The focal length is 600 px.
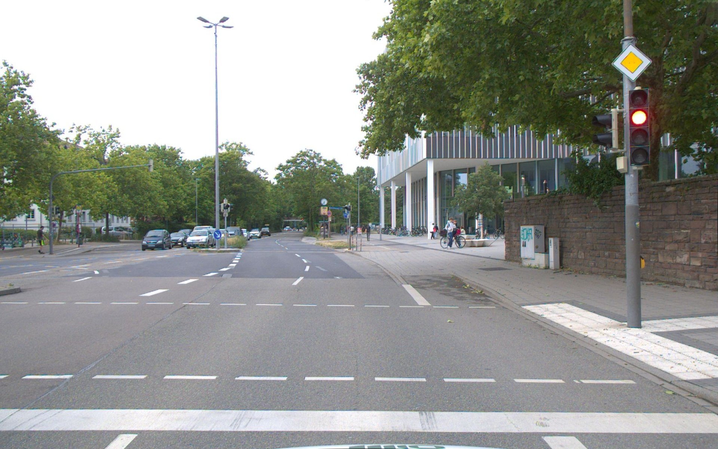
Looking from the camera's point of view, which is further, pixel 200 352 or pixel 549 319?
pixel 549 319

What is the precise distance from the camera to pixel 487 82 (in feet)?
44.3

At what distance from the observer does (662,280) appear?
14.3 m

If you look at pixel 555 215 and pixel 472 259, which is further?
pixel 472 259

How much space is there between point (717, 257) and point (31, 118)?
139 feet

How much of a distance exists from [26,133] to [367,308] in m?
38.3

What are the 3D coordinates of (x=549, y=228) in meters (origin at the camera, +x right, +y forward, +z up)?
(6.18, 20.26, -0.23)

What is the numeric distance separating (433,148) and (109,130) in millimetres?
37516

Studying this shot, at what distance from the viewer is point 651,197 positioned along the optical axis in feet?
47.9

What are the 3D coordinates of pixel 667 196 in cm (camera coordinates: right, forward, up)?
(703, 1401, 53)

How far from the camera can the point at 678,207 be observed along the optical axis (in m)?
13.6

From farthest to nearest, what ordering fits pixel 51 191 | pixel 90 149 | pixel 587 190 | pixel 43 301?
pixel 90 149 > pixel 51 191 > pixel 587 190 > pixel 43 301

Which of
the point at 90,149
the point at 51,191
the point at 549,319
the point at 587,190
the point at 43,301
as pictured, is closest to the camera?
the point at 549,319

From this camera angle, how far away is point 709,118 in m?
14.6

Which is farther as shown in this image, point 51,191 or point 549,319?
point 51,191

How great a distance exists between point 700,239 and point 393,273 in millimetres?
10274

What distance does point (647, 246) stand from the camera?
48.6 ft

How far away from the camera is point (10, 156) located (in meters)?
39.4

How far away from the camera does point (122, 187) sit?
69.3m

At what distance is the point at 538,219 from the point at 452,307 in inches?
405

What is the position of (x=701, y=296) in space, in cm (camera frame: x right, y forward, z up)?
(645, 1157, -137)

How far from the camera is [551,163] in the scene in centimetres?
7077

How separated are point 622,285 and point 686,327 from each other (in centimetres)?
528
